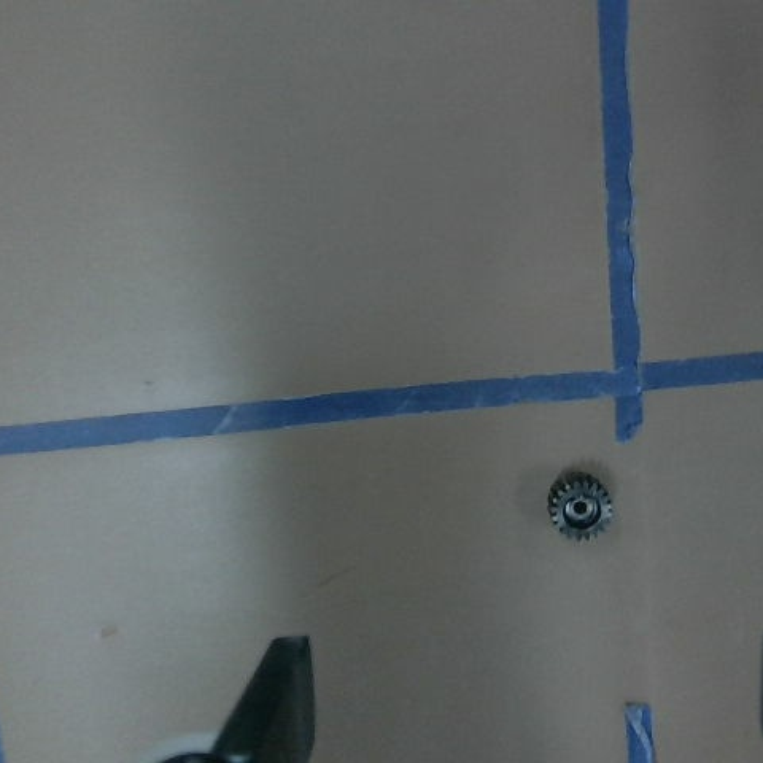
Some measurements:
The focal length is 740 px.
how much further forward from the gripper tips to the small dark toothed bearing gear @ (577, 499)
Looks like 9.8 cm.
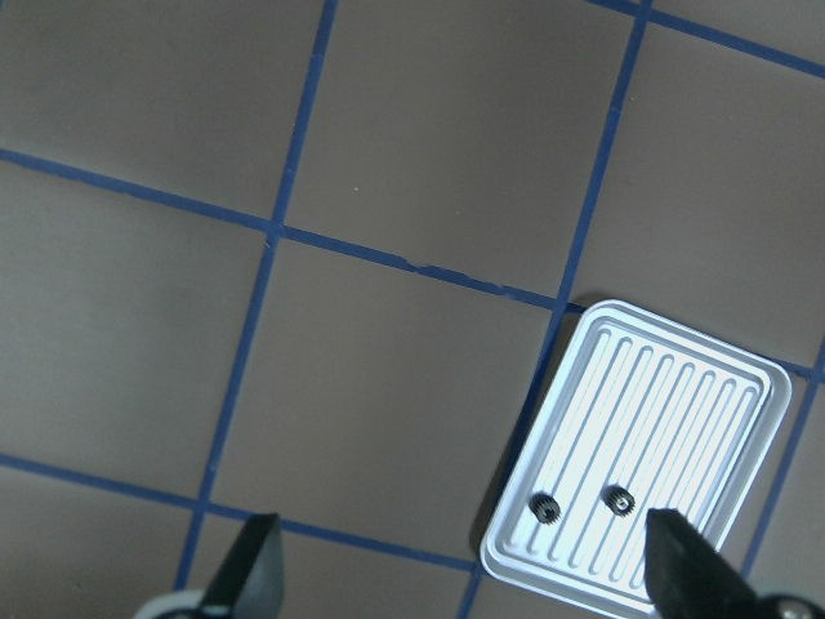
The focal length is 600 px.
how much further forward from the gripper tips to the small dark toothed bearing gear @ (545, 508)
Looks like 32.6 cm.
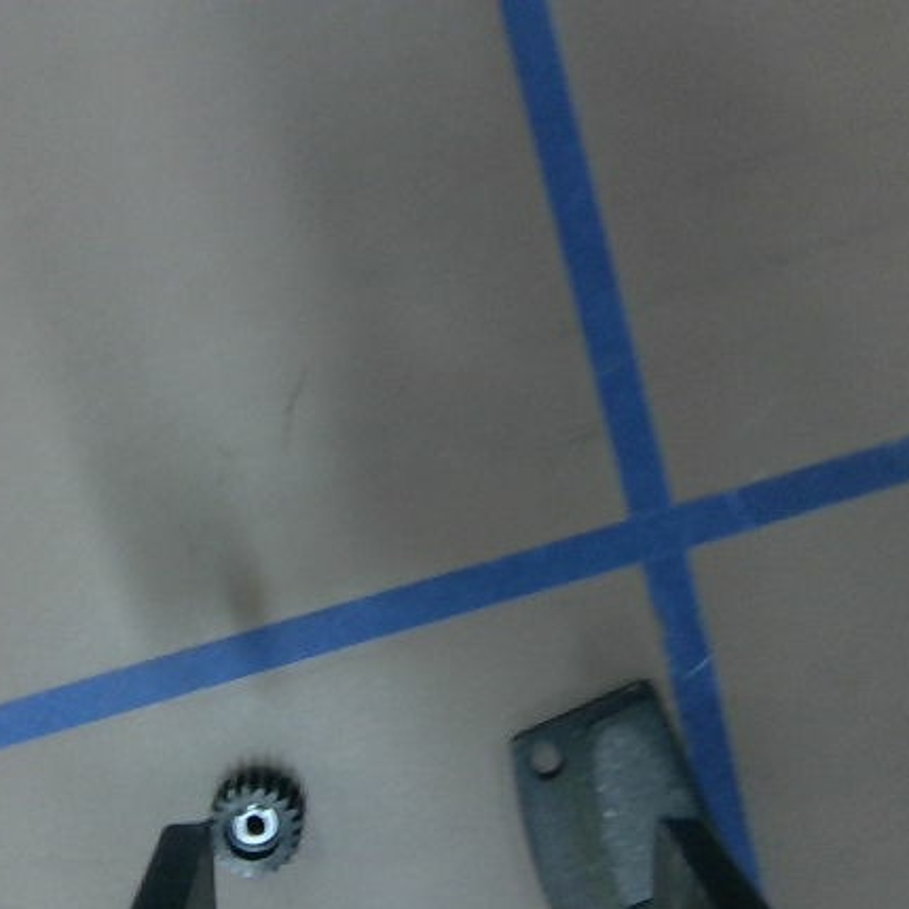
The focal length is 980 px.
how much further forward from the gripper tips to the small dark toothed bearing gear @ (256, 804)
Looks like 5.9 cm.
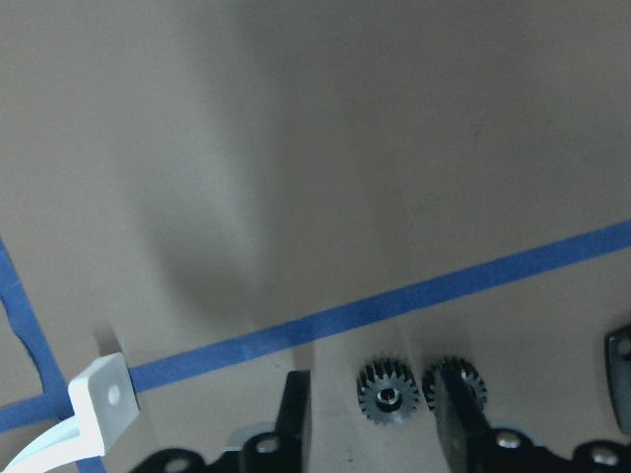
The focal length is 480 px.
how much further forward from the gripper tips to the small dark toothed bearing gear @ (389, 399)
Looks like 1.7 cm.
